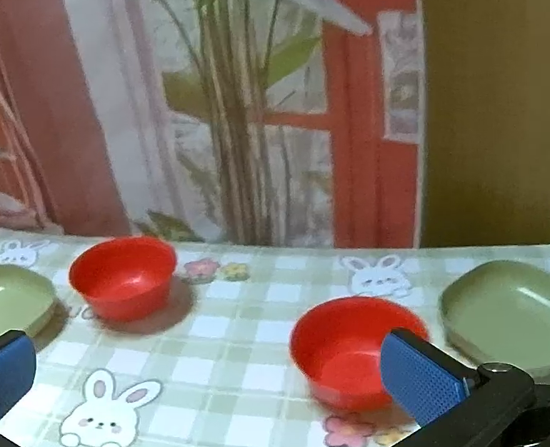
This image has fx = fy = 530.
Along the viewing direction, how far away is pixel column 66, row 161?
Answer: 0.692 m
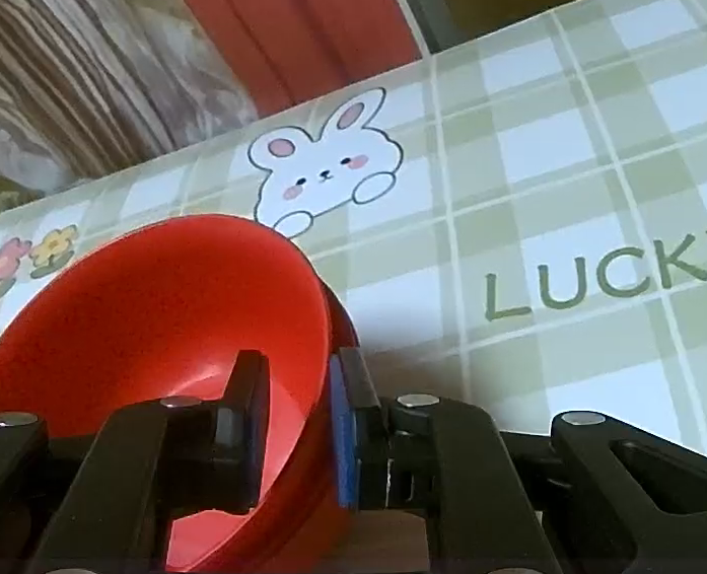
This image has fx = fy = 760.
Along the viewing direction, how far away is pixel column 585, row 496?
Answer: 0.080 m
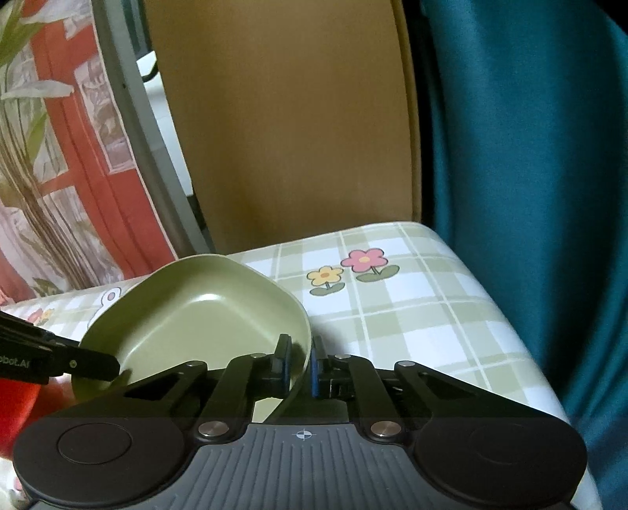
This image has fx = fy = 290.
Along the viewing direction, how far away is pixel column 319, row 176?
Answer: 0.335 m
